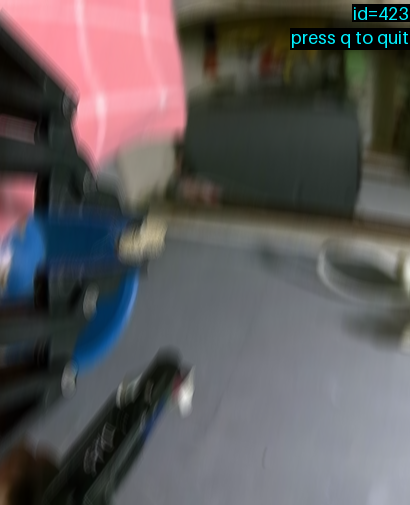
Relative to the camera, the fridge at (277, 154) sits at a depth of 0.98 metres.
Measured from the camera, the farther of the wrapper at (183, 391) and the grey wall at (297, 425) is the grey wall.
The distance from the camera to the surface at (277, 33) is 0.99 metres.
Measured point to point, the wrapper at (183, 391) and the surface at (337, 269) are 0.74 metres apart.
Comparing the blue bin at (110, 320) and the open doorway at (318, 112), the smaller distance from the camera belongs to the blue bin.
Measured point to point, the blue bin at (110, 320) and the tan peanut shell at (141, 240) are 0.33 metres apart.
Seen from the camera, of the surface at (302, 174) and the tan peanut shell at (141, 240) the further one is the surface at (302, 174).
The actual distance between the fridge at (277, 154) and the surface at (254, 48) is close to 0.78 metres.
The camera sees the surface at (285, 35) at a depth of 0.99 metres.
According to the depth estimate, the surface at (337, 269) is 0.76 metres from the camera.
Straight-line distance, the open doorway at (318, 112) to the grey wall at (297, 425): 1.00 metres.
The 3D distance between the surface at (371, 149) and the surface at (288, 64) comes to 0.87 metres.
